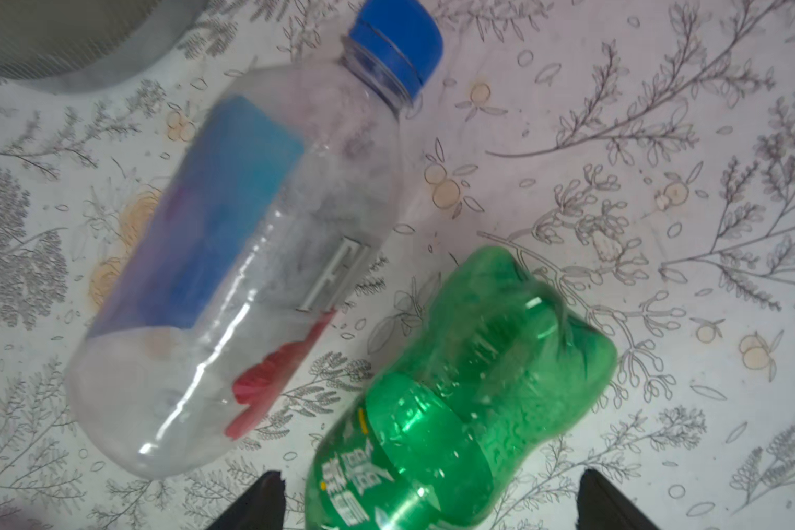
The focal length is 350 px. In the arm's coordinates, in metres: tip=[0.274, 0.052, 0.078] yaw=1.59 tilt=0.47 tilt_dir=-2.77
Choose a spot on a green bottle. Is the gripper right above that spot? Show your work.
Green bottle: pixel (453, 421)
Where the gripper would land: (437, 484)
Gap right in the picture ≈ 0.004 m
Gap up in the picture ≈ 0.016 m
Picture right, in the arm's axes = (cos(yaw), sin(yaw)) = (cos(1.59), sin(1.59)) = (-0.019, 1.000)
Picture up, in the arm's axes = (-sin(yaw), cos(yaw)) = (-1.000, -0.019)
Move = gap right × picture right + gap up × picture up = 0.004 × (-0.019, 1.000) + 0.016 × (-1.000, -0.019) = (-0.016, 0.004) m
New position = tip + move = (0.274, 0.052) + (-0.016, 0.004) = (0.258, 0.056) m
Distance to move = √((-0.016)² + 0.004²) = 0.016 m
Lined up (within 0.02 m)? 0.016 < 0.02, so yes
